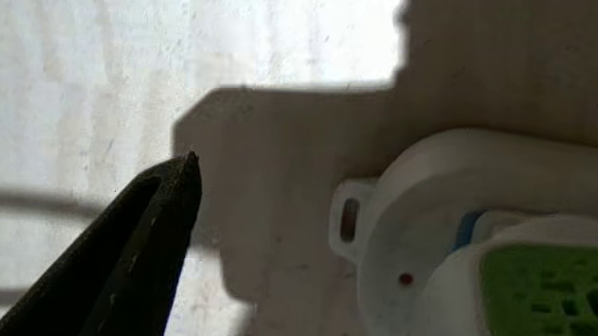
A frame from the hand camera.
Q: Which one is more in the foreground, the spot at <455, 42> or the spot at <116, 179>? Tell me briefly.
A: The spot at <455, 42>.
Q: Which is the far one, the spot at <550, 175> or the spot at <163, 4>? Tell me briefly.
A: Farther: the spot at <163, 4>
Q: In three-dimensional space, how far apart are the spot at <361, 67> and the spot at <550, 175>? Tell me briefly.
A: Around 0.05 m, point to point.
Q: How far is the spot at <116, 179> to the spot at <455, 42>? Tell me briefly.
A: I'd say 0.09 m.
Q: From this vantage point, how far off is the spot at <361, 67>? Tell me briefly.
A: Somewhere near 0.16 m.
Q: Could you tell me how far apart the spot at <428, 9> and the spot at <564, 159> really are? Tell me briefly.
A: Straight line: 0.04 m.
